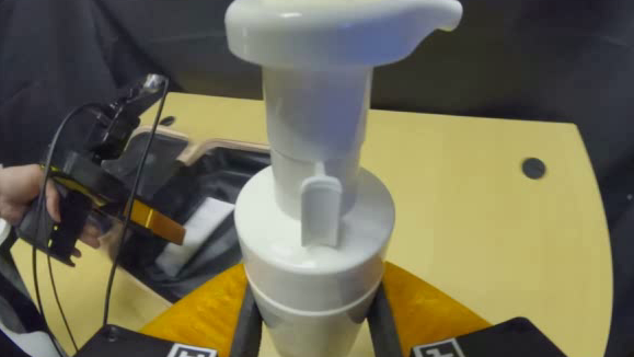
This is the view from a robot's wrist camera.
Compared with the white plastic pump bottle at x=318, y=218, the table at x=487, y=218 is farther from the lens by 16.5 inches.
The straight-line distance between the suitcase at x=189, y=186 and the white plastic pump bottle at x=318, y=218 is 22.0 inches.
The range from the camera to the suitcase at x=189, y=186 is 23.5 inches.
